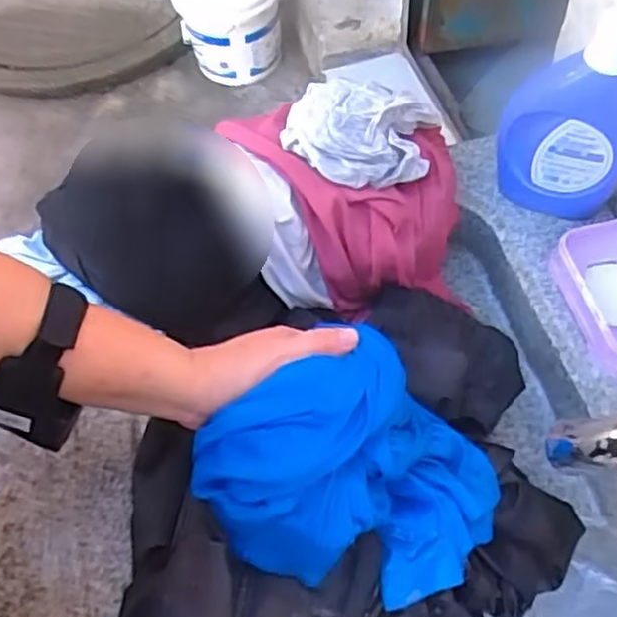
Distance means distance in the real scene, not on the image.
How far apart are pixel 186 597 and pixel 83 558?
0.11 meters

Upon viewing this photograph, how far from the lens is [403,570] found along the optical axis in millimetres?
460

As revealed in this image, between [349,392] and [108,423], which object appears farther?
[108,423]

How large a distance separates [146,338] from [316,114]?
0.23 m

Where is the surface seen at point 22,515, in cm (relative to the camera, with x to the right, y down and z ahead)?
(-19.6, 14.0, 53.7)

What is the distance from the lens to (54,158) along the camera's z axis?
1.78 metres

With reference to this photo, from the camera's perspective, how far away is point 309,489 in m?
0.43

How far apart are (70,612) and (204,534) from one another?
0.12 meters

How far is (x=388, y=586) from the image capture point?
18.21 inches

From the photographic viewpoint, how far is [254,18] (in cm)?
177.7

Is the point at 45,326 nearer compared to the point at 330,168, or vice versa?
the point at 45,326

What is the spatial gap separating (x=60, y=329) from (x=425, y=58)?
5.113 feet

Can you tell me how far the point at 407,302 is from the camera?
600mm

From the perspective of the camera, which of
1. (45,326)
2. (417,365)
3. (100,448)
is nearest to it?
(45,326)

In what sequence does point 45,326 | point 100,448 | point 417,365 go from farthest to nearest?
1. point 100,448
2. point 417,365
3. point 45,326

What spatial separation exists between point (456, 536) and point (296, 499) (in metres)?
0.11

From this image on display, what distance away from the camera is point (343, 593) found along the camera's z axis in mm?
473

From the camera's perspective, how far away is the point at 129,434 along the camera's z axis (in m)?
0.58

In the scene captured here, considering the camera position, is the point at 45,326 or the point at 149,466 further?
the point at 149,466

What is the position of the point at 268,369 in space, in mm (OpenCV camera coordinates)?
(-24, 37, 465)

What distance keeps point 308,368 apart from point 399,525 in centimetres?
11.7

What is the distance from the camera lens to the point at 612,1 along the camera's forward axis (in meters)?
0.56

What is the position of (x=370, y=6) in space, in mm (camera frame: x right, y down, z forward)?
(154, -749, 1687)
